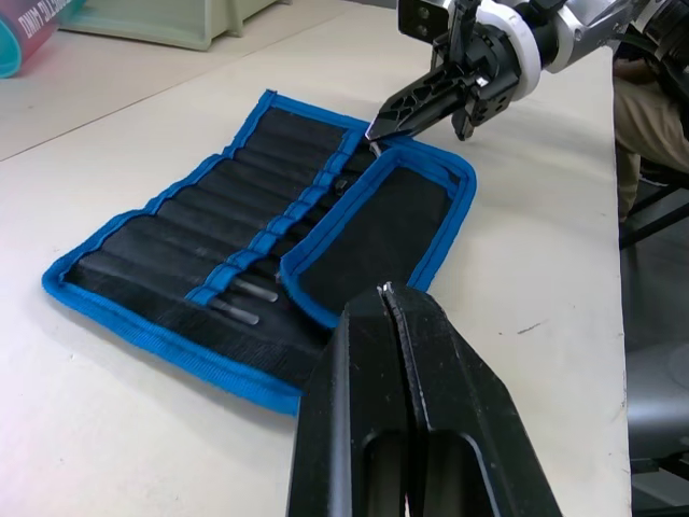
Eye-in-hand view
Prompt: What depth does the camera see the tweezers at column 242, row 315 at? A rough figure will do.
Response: 7 inches

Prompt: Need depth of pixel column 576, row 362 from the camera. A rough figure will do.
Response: 7 inches

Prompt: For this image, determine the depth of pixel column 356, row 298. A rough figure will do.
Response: 3 inches

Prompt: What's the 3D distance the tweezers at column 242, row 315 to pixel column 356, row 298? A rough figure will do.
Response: 4 inches

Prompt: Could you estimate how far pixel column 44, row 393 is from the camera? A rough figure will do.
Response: 6 inches

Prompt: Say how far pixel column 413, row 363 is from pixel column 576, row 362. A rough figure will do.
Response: 6 inches

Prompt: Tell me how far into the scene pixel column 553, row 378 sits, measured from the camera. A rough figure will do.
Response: 7 inches

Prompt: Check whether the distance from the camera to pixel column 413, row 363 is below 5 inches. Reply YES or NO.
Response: YES

